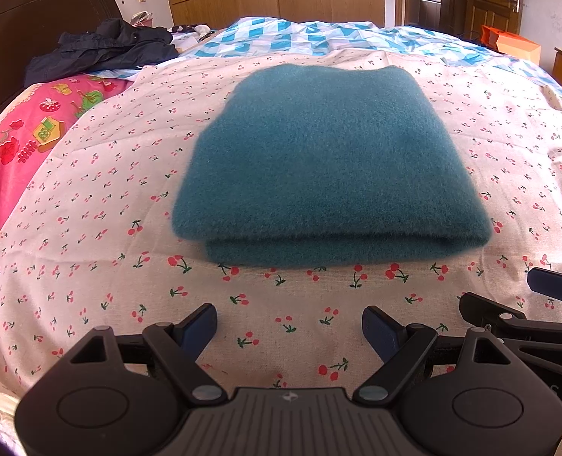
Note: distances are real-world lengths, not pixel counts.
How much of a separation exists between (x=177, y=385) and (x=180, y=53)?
0.937m

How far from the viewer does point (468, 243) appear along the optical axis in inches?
6.55

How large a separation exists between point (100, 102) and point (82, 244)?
16.91 inches

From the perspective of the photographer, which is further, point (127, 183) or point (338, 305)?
point (127, 183)

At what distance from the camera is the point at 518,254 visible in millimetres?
178

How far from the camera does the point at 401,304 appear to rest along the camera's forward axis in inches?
6.80

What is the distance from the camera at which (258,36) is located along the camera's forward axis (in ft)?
2.614

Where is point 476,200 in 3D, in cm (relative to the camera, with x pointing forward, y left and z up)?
(16.0, -13.3, 2.1)

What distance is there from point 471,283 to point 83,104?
70.1cm

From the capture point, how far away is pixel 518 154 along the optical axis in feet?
0.879

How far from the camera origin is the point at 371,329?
0.408 ft

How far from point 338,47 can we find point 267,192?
0.601 metres

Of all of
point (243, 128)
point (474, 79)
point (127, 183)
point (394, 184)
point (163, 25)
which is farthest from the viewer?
point (163, 25)

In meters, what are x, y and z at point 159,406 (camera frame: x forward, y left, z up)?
(0.051, 0.028, -0.040)

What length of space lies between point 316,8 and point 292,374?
235.3 centimetres

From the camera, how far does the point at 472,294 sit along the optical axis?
0.450ft

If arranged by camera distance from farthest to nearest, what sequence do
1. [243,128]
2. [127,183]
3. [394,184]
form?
[127,183]
[243,128]
[394,184]

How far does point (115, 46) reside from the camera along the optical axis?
531mm

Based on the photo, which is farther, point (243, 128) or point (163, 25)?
point (163, 25)

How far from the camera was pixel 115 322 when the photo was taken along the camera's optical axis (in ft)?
0.528

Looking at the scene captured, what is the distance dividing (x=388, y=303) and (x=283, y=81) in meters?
0.233

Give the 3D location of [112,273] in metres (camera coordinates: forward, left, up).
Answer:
(0.189, 0.130, -0.033)

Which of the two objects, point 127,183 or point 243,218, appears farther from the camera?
point 127,183
